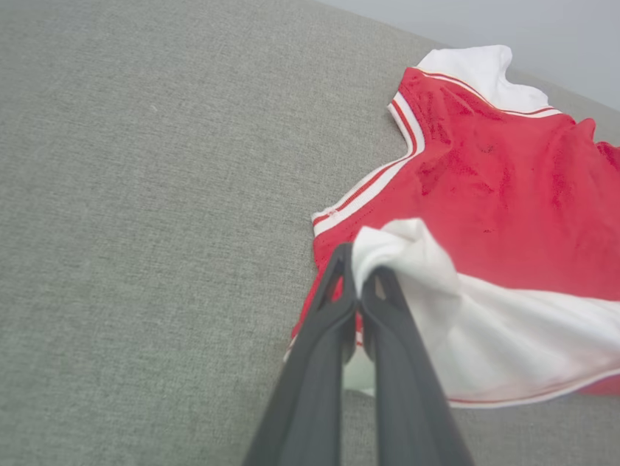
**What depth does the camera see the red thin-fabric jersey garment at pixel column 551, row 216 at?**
9.9 in

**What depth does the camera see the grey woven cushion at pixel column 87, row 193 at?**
8.4 in

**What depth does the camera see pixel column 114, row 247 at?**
7.8 in

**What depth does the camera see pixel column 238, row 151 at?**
9.6 in

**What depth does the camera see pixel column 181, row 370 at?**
6.9 in

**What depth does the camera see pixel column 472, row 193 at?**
9.9 in

